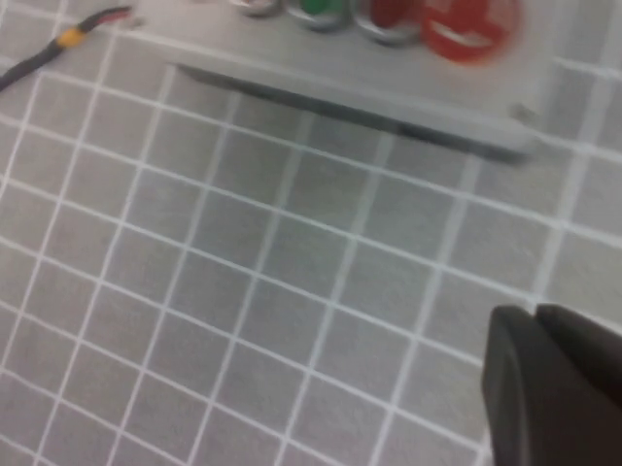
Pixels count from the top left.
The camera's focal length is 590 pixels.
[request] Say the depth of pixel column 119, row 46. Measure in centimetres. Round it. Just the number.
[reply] 38
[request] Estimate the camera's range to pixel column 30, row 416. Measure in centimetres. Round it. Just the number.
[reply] 38
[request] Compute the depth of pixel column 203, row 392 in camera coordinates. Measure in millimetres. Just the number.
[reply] 345
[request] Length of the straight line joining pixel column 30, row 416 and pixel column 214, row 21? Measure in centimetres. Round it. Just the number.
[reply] 27
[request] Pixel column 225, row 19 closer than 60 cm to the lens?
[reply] yep
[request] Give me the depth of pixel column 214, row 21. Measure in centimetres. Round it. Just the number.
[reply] 28
